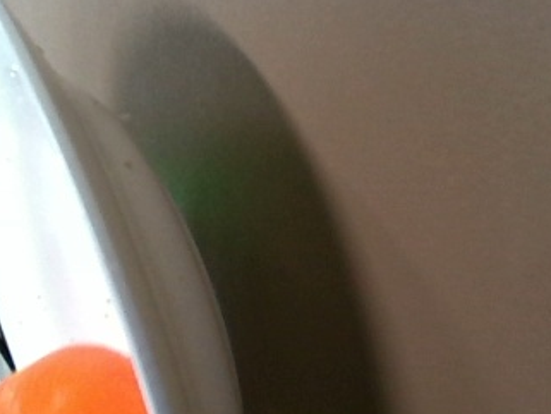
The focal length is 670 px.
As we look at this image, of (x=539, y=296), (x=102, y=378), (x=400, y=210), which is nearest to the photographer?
(x=539, y=296)

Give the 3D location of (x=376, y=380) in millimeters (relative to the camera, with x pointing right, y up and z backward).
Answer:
(19, -32, -120)

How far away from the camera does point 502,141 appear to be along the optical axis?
0.278ft

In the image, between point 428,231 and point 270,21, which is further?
point 270,21

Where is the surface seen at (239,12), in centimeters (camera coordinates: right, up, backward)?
(-0.8, 4.1, -14.5)

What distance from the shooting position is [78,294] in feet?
0.82

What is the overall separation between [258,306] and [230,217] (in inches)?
0.93

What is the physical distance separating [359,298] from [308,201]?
0.02 meters

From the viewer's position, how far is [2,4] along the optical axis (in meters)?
0.13

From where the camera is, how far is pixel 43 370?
0.614 ft

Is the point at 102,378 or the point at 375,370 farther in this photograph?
the point at 102,378

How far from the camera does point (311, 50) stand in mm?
121

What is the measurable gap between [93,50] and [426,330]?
0.650 ft

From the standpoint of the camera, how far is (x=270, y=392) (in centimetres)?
16.4

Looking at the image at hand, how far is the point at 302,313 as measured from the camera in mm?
142

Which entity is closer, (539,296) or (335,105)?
(539,296)

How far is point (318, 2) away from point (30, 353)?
0.753ft

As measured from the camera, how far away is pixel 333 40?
0.375ft

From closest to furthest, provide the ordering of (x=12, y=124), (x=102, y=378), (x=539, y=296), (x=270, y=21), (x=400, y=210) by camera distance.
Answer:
(x=539, y=296) → (x=400, y=210) → (x=270, y=21) → (x=102, y=378) → (x=12, y=124)

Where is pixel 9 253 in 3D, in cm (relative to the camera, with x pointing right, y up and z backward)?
(-11.1, -2.0, -27.6)

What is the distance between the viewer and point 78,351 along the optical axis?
0.626ft

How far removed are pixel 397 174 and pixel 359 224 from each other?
1.5 cm

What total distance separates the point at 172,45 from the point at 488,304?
12.2cm
